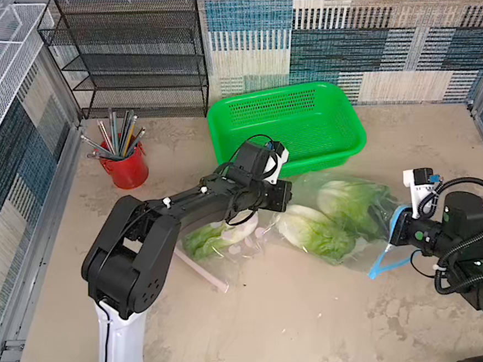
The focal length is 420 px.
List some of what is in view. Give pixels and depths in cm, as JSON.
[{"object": "green plastic basket", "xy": [313, 124], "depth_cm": 119.0}, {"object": "coloured pencils bundle", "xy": [126, 142], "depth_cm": 102.3}, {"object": "red pencil cup", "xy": [130, 172], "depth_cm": 106.0}]
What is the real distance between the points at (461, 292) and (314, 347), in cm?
31.9
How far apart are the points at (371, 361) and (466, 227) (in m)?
0.34
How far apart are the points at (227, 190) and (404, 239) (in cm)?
33.7
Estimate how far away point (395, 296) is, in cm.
88.3
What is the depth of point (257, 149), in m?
0.78
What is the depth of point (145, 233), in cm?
57.4
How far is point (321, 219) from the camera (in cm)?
92.7
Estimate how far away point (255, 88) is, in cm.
121.3
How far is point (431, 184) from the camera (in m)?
0.76
